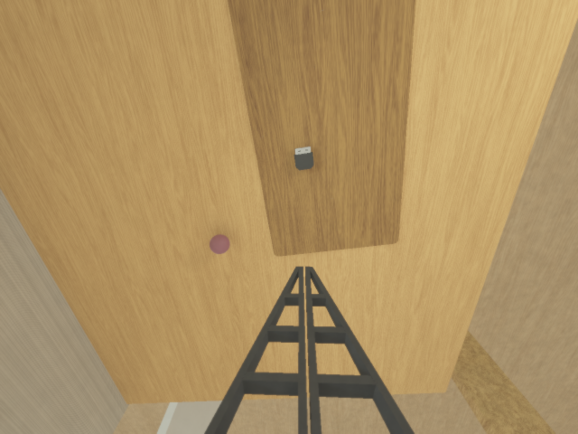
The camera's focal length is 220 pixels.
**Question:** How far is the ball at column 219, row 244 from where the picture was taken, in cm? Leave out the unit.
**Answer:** 43.6

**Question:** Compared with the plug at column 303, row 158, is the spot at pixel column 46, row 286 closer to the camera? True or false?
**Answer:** false

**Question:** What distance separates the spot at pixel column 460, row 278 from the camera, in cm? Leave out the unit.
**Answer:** 51.4

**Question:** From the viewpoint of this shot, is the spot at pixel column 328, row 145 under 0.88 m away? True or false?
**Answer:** true

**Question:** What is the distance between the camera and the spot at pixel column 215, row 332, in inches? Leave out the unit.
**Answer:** 22.9

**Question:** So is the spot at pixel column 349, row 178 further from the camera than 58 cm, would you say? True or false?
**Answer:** false

